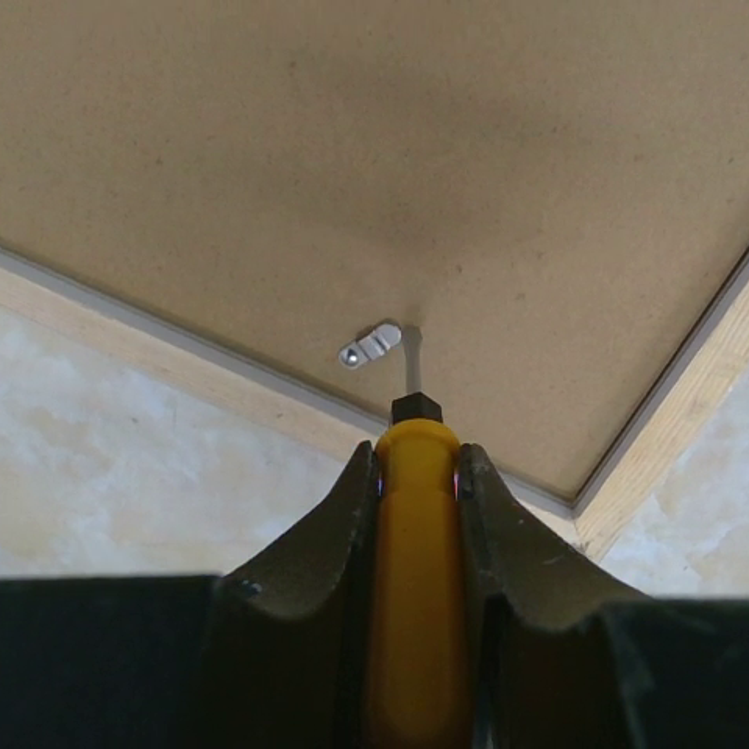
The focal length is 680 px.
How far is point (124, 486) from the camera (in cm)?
26.0
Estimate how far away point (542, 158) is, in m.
0.179
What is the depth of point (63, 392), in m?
0.244
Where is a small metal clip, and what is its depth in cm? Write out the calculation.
Position in the image: (370, 347)
Opposite edges: (341, 364), (400, 328)
Size in pixels = sqrt((400 - 341)**2 + (364 - 328)**2) = 69 px
Actual size ~ 2.3 cm
Depth = focal length * actual size / size in pixels = 680 * 2.3 / 69 = 22.7 cm
